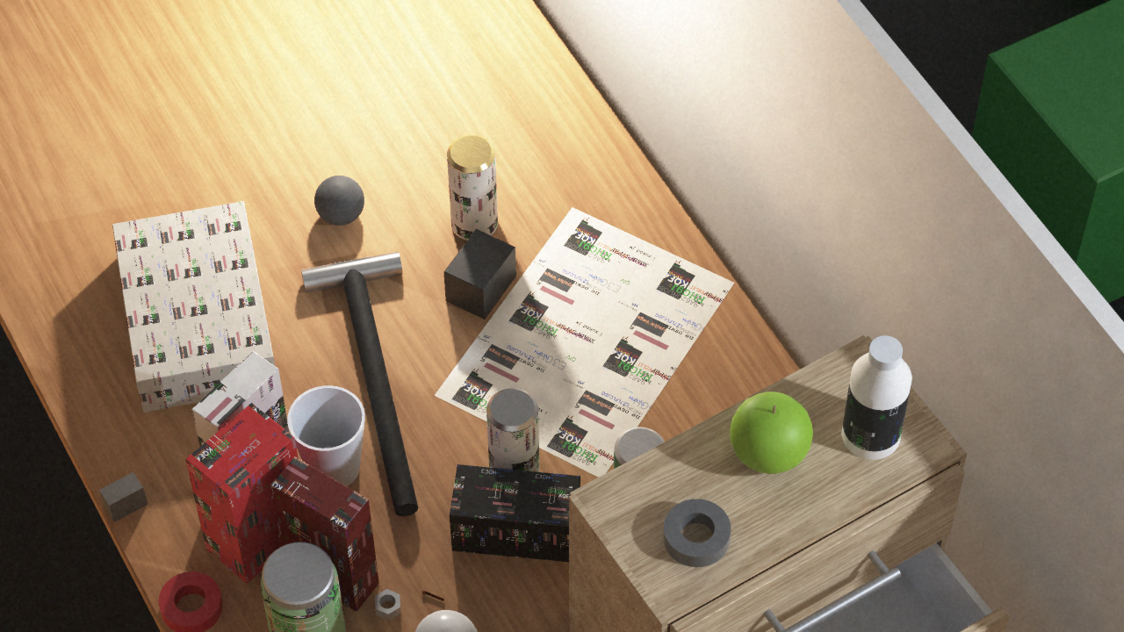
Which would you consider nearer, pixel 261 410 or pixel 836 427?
pixel 836 427

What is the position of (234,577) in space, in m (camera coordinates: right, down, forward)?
(-0.339, 0.271, 2.704)

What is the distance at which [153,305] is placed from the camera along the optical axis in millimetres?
2828

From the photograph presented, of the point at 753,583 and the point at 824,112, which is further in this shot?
the point at 824,112

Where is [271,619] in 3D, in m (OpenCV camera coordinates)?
(-0.286, 0.299, 2.574)

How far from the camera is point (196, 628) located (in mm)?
2655

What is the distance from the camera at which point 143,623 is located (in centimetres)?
354.6

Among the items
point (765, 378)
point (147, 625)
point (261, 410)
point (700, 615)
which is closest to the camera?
point (700, 615)

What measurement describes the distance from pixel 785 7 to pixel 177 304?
2.389 feet

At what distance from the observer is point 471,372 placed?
2.848m

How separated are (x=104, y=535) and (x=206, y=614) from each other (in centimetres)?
100.7

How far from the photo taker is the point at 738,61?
287.2 cm

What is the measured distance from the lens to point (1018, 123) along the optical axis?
3.671 m

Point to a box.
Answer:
(328,526)

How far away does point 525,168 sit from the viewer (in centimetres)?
301.0

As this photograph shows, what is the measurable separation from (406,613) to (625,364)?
1.256 ft

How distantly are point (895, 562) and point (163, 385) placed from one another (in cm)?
80.6

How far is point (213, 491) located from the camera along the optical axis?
8.455ft
